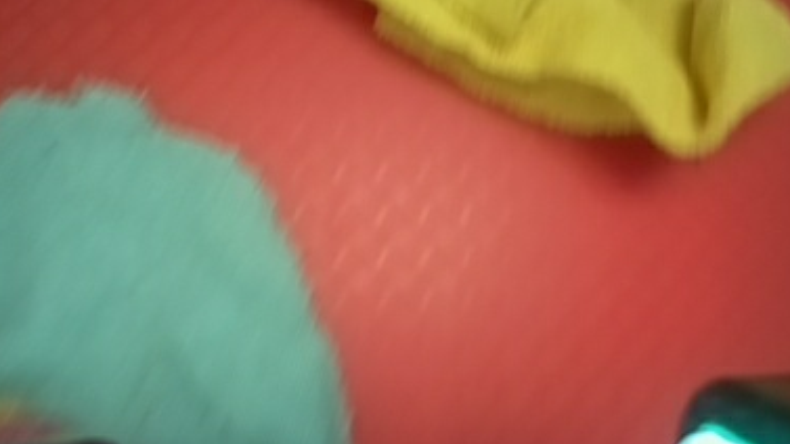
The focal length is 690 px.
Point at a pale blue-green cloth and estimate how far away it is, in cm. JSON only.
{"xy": [112, 264], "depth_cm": 18.3}
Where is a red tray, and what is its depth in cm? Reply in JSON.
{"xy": [531, 294], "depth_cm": 19.6}
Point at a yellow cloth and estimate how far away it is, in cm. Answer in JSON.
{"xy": [573, 21], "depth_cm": 16.9}
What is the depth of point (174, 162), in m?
0.188
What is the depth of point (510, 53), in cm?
17.6
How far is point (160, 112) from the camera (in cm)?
19.1
